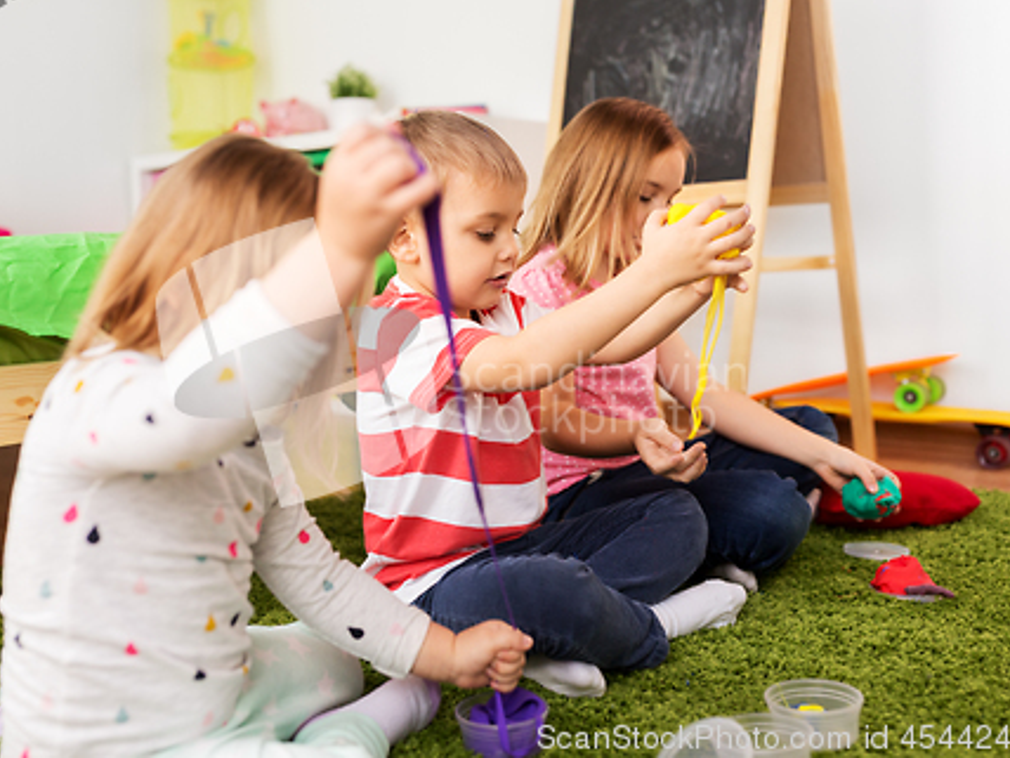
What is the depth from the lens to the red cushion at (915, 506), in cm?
140.3
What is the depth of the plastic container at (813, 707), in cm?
78.0
